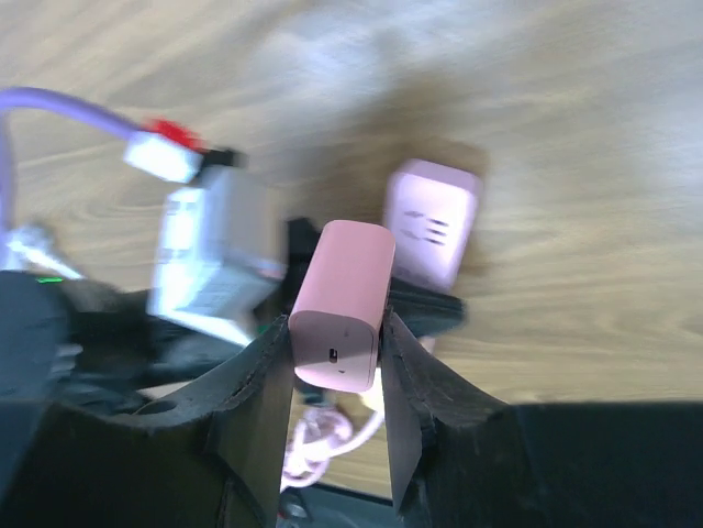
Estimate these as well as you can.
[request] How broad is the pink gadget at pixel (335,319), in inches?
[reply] Around 1.0 inches, I'd say.
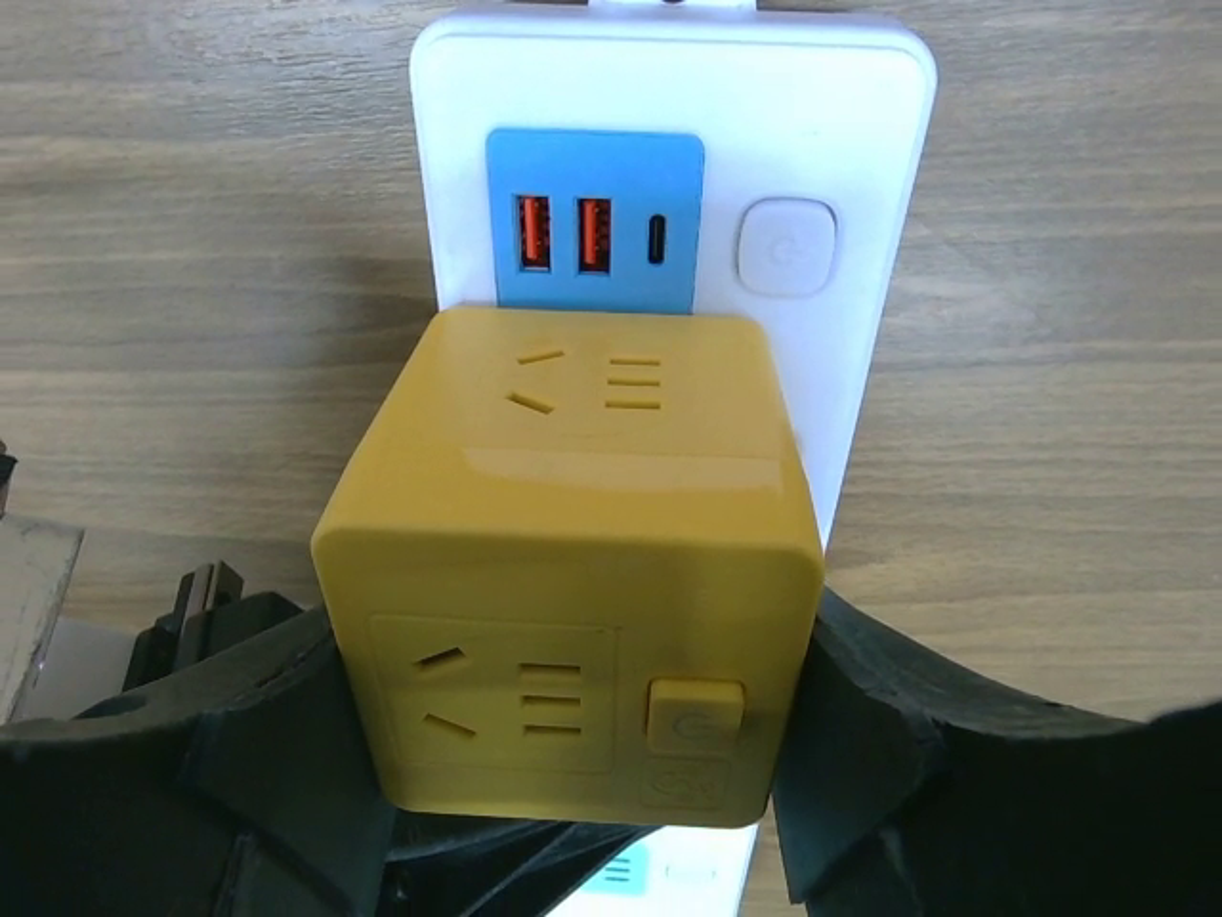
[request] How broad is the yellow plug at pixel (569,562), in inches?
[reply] Around 2.3 inches, I'd say.
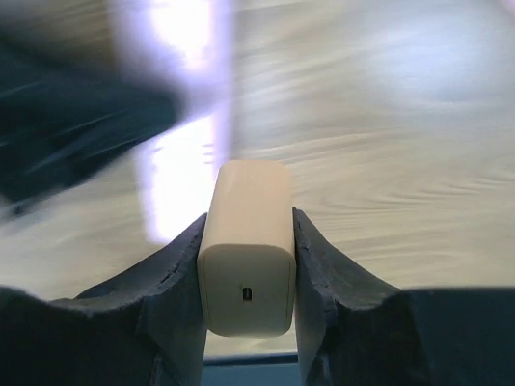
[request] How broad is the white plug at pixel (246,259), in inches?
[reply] Around 1.0 inches, I'd say.
